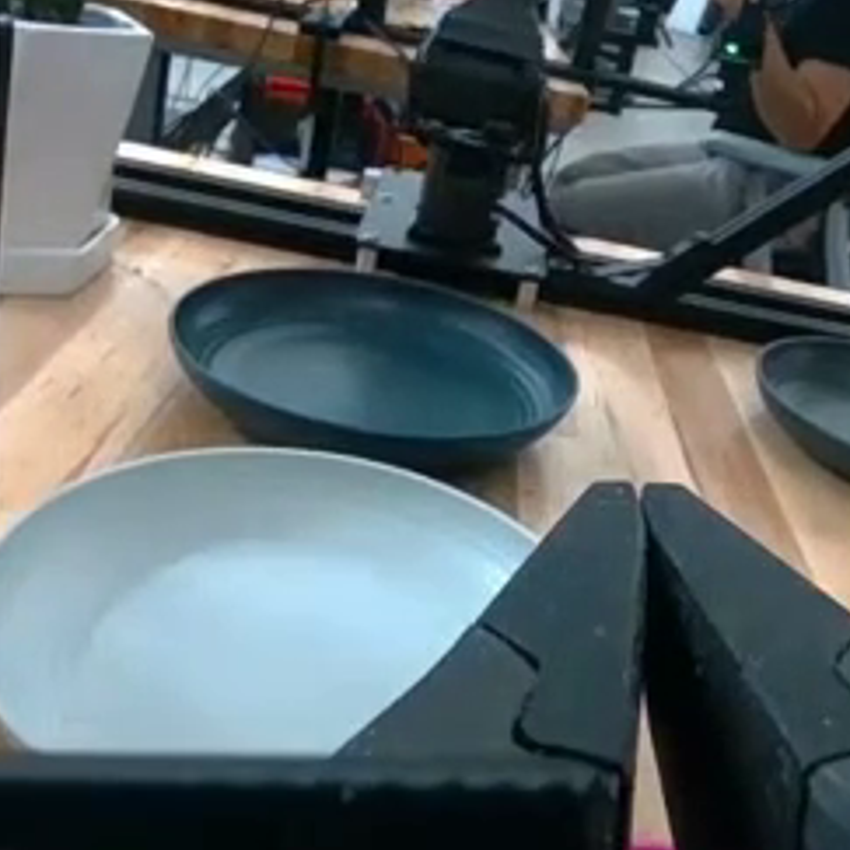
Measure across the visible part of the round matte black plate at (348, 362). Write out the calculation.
Physical size ≈ 19.9 cm
Edge pixels: (173, 333), (573, 402)
Apparent size = √((573 - 173)² + (402 - 333)²) = 406 px
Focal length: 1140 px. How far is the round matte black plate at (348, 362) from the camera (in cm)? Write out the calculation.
Depth = focal length × physical size / apparent size = 1140 × 19.9 / 406 = 55.9 cm
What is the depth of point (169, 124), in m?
2.122
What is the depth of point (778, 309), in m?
0.830
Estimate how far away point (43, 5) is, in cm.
59.4
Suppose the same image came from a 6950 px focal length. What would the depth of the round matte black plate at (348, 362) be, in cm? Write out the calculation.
Depth = focal length × physical size / apparent size = 6950 × 19.9 / 406 = 340.7 cm
